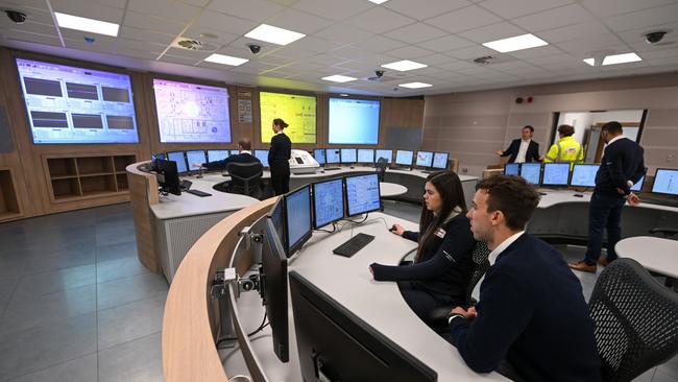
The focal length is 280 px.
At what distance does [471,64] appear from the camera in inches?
174

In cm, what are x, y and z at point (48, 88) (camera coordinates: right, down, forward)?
(-472, -167, 450)

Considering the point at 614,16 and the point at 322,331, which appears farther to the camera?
the point at 614,16

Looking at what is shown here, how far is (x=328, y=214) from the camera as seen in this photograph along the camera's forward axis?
1923mm

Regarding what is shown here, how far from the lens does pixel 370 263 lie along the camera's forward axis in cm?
160

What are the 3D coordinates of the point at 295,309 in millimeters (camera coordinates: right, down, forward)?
(-104, 285, 666)

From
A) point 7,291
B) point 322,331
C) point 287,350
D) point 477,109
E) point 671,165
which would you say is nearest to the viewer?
point 322,331

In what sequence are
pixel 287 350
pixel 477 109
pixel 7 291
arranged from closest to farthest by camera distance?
1. pixel 287 350
2. pixel 7 291
3. pixel 477 109

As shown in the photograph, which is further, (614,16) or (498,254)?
(614,16)

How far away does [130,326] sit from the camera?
6.77 feet

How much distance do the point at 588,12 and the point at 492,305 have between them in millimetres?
3186

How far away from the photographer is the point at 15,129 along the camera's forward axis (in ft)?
14.0

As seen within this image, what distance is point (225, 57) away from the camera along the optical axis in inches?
173

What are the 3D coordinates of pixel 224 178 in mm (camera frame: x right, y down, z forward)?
(-1814, -191, 4398)

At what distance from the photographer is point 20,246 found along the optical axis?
3.37 meters

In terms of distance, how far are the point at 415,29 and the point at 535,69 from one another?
293cm

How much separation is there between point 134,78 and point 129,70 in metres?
0.15

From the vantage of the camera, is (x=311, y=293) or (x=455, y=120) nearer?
(x=311, y=293)

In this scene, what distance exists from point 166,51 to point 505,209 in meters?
4.87

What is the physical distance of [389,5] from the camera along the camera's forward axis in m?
2.53

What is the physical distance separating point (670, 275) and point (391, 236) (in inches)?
63.7

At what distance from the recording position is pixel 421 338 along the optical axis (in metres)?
1.00

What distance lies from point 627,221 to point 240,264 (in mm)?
4936
